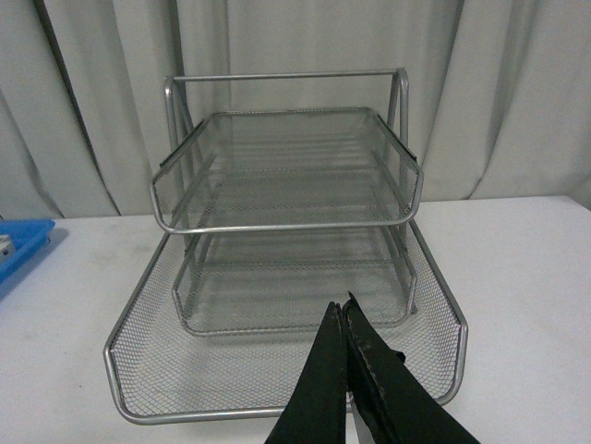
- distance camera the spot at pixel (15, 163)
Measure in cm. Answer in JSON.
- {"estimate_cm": 60.9}
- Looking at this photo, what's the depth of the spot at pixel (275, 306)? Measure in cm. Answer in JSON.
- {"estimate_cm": 46.5}
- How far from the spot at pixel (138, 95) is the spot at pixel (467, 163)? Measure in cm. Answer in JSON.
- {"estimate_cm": 55.7}
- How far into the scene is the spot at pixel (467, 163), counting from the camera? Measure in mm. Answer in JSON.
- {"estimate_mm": 645}
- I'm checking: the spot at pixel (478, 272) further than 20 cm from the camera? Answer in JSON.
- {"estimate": true}
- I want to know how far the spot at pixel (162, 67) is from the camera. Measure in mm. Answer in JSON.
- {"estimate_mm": 541}
